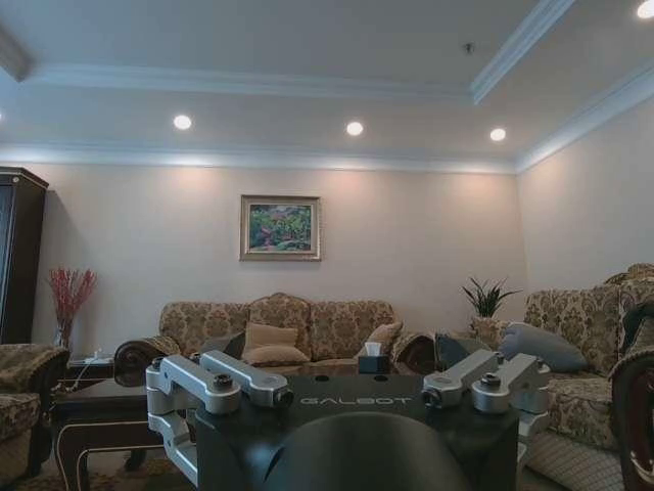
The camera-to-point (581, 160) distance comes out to 3.55 metres.
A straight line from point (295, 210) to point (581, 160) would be 2.66 metres long.
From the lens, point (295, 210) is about 4.06 metres away.
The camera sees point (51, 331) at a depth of 3.54 metres.
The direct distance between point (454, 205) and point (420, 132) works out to 0.91 metres.
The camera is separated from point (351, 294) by 3.98 metres.
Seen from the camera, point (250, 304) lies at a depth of 3.64 metres.
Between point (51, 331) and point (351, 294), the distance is 2.75 metres.
